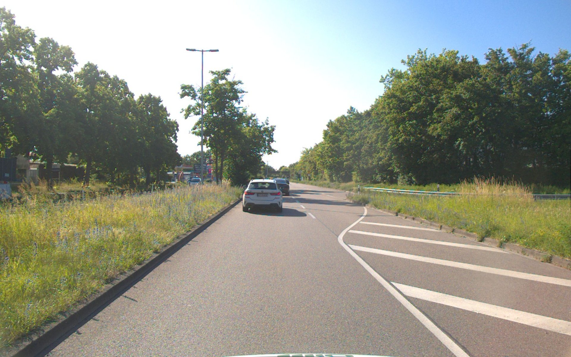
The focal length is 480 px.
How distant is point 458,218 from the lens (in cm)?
1556

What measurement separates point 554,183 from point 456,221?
30.5m

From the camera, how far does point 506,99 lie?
40.7 metres

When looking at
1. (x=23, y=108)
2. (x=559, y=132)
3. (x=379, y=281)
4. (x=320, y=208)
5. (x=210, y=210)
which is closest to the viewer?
(x=379, y=281)

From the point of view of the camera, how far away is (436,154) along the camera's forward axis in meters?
46.4

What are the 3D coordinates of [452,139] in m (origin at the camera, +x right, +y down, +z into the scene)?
(15.66, -3.33, 46.30)

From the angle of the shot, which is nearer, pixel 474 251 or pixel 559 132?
pixel 474 251

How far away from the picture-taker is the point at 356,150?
70.4 meters

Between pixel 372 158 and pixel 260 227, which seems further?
pixel 372 158

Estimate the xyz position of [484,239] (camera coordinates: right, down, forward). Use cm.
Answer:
(502, 158, 1242)

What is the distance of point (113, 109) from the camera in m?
57.9

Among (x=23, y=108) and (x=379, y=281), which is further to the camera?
(x=23, y=108)

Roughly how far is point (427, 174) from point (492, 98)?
12.0m

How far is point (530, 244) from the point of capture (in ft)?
34.3

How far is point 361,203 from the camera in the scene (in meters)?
29.5

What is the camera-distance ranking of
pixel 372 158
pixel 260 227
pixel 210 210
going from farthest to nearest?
pixel 372 158, pixel 210 210, pixel 260 227

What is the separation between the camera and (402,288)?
22.0ft

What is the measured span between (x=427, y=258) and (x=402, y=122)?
45.2 meters

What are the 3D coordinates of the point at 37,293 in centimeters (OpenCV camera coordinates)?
(-280, 124, 532)

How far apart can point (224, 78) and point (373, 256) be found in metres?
34.9

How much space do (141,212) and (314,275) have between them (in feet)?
25.9

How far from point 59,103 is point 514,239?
161 feet

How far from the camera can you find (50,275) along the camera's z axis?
564 cm
